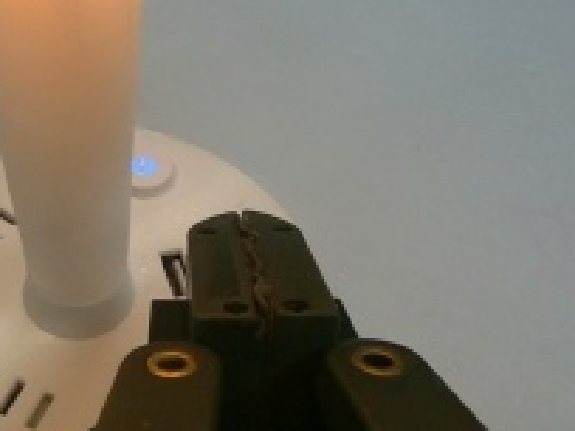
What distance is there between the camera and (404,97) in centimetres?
25.3

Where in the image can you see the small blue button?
(145, 167)

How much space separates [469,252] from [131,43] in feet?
0.498

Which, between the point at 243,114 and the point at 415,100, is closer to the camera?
the point at 243,114

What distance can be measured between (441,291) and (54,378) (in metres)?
0.120

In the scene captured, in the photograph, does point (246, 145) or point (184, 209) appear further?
point (246, 145)

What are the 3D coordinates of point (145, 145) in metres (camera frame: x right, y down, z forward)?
(-0.039, -0.019, 0.163)

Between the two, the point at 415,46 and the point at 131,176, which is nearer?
the point at 131,176

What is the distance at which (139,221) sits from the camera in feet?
0.478

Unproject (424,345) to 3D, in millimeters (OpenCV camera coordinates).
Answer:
(37, 36, 178)

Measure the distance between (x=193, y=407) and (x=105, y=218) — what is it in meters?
0.050

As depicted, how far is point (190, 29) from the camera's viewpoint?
255 mm

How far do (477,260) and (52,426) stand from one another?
0.142 meters

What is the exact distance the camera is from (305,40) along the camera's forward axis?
26.6 cm

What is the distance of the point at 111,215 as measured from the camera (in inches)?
4.05

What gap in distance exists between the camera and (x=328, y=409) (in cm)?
7.1

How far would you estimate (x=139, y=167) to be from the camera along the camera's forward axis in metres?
0.155

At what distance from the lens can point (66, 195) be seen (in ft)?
0.306
